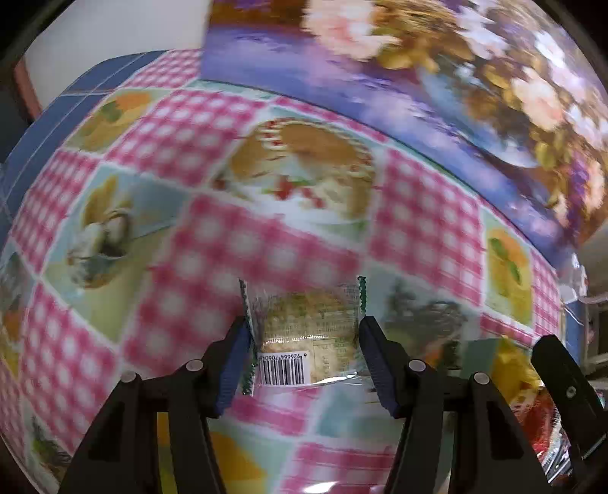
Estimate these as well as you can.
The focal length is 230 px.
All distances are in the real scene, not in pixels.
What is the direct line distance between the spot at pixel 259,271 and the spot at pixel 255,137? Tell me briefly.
Straight line: 4.5 in.
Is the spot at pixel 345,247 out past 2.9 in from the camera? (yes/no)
yes
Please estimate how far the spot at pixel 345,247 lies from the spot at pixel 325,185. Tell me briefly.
approx 2.0 in
